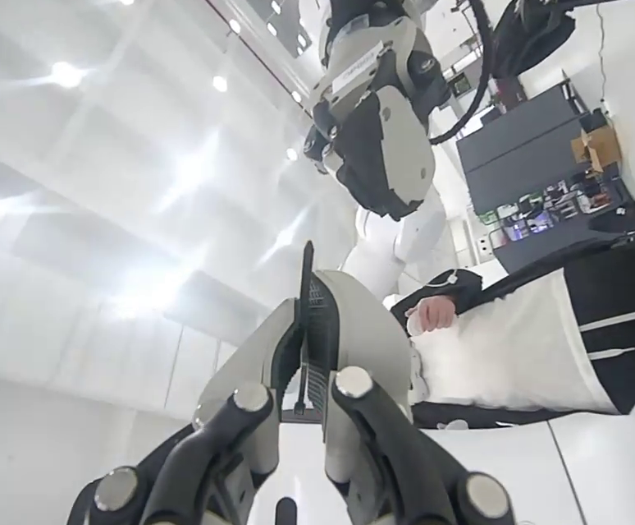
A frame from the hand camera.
**Question:** Camera distance of the spot at pixel <92, 158>, in metres?
**Answer:** Roughly 4.58 m from the viewpoint.

**Question:** Find the depth of the spot at pixel <276, 246>. Give it in metres.
**Answer:** Close to 5.96 m.

**Question:** What's the range from the camera to the spot at pixel <562, 105>, in metres?
**Answer:** The depth is 4.08 m.

**Question:** Work out how far the spot at pixel <350, 99> is from the camera's viewpoint. Give it in metres.
**Answer:** That's 0.22 m.

**Question:** Measure how much further back the spot at pixel <251, 285> is relative to the spot at pixel <402, 140>. Give it in metres.
**Answer:** Just about 5.42 m.

**Question:** Would you say the spot at pixel <584, 188> sits under 9 m away from the camera? Return a boolean.
**Answer:** True

